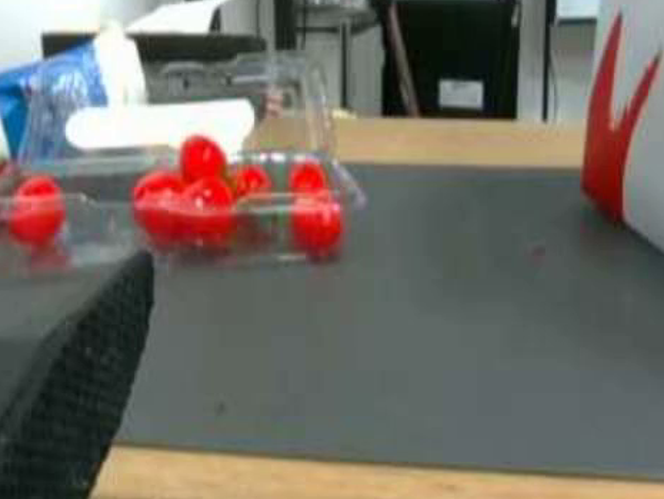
the spot at pixel (12, 57) farther than the spot at pixel (299, 319) by - 55.2 cm
lens-to-spot at pixel (577, 19) distance - 245.1 cm
the spot at pixel (223, 361) z distance from camera - 28.7 cm
